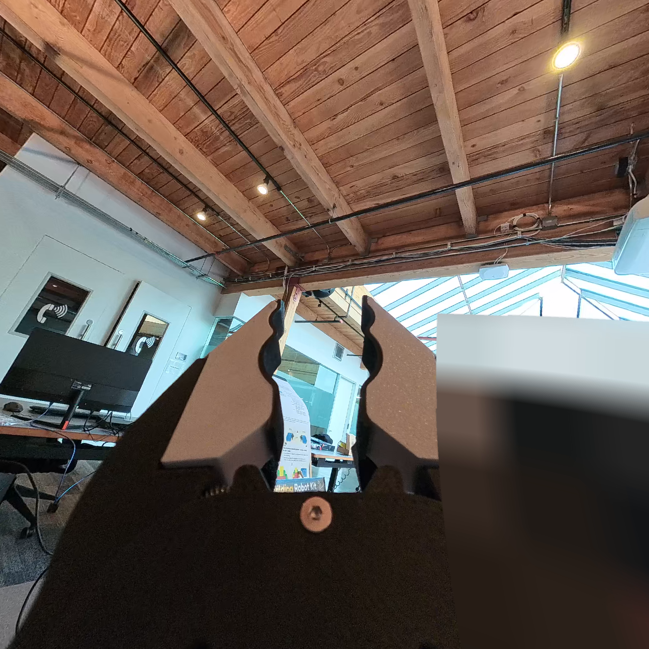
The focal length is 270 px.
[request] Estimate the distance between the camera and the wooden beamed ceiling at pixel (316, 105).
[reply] 224 cm
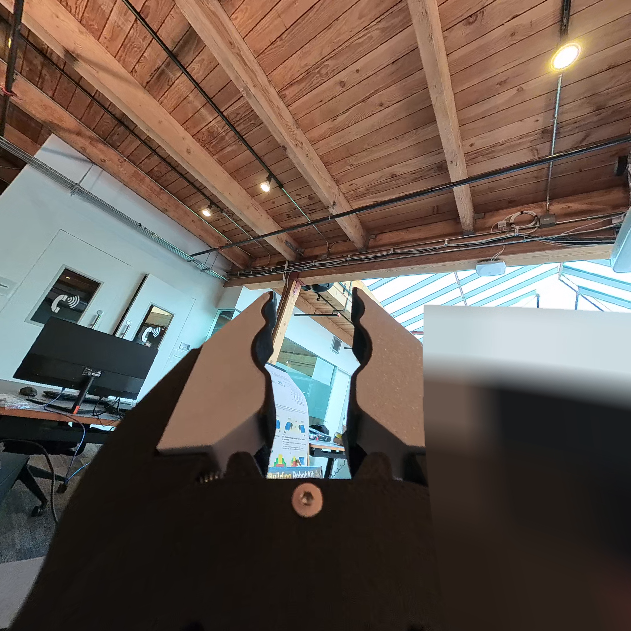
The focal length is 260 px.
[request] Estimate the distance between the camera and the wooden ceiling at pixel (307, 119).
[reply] 240 cm
